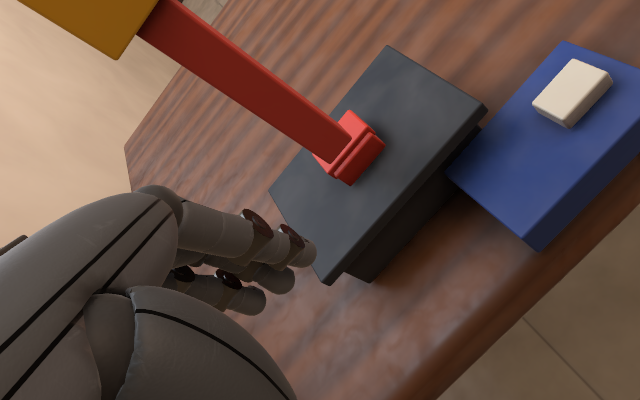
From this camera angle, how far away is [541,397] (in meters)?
1.006

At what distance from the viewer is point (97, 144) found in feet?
4.893

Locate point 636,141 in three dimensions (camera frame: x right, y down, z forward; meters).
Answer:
(0.201, -0.037, 0.310)

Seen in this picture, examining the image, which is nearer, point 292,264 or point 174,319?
point 174,319

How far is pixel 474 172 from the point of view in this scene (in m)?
0.365

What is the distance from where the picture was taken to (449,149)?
13.98 inches

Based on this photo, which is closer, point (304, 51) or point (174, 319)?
point (174, 319)

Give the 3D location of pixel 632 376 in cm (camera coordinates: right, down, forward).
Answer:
(58.7, 33.2, 91.5)

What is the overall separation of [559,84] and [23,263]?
34.0 centimetres

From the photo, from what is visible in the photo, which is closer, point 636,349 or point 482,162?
point 482,162

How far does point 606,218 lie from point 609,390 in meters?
0.776

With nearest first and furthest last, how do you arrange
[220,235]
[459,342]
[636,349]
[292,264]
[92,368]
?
[92,368]
[220,235]
[292,264]
[459,342]
[636,349]

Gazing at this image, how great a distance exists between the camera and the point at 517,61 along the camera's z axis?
0.418 meters

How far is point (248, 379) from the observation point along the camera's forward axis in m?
0.081

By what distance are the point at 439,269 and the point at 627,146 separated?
155 mm

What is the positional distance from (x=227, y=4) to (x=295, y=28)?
31.4 cm

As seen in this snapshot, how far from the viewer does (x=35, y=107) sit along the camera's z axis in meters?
1.409

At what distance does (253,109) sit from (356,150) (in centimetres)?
10.7

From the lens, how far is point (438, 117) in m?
0.366

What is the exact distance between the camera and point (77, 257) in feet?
0.262

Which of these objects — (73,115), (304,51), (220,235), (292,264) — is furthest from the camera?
(73,115)

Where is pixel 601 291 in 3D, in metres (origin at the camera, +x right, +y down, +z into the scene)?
(0.583, 0.190, 1.009)

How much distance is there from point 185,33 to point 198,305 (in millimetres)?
220
